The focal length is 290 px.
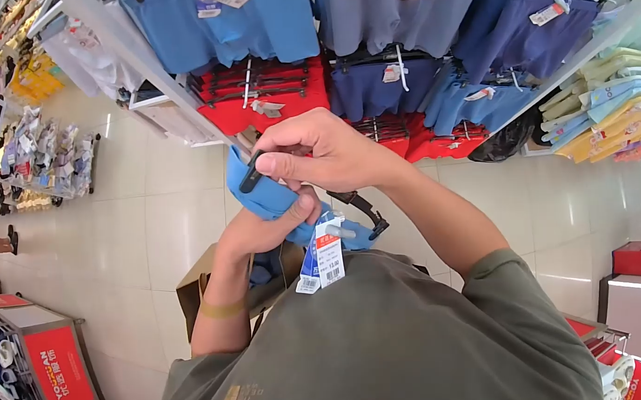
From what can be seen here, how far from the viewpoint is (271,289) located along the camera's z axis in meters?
0.646

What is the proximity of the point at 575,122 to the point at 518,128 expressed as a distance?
1.254ft

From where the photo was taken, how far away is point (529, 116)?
41.82 inches

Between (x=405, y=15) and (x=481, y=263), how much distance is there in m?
0.496

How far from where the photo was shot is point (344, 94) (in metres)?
0.840

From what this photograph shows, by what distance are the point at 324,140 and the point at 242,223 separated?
149mm

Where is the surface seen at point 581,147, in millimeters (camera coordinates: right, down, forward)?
(1142, -208, 845)

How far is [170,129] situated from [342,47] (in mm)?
722

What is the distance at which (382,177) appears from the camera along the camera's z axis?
0.879 ft

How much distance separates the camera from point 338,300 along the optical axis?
1.063 feet

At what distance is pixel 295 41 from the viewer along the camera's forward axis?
1.719 ft

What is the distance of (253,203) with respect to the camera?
0.913 ft

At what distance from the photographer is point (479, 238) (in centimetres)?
29.2

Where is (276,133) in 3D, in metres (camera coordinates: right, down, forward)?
(-0.040, -0.058, 0.246)

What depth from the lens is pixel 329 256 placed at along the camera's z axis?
37.6 cm

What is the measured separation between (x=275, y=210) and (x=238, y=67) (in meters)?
0.499

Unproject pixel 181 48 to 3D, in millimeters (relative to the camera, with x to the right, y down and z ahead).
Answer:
(-316, -324, 511)
